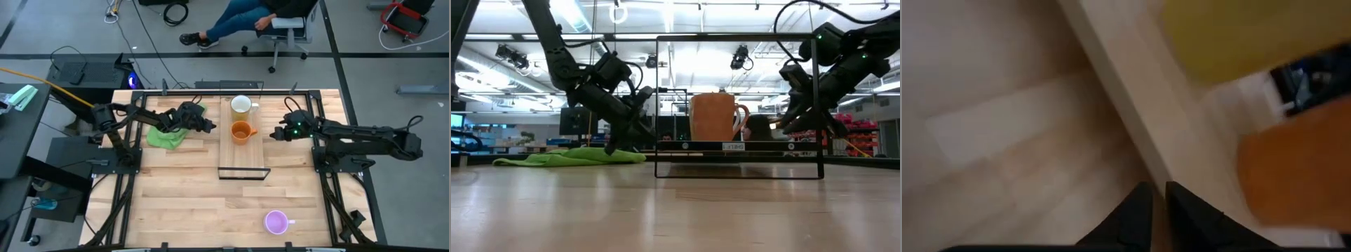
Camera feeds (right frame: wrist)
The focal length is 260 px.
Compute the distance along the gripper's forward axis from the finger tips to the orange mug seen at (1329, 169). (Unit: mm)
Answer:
33 mm
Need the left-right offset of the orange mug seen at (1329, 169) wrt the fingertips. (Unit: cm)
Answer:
9.5 cm right
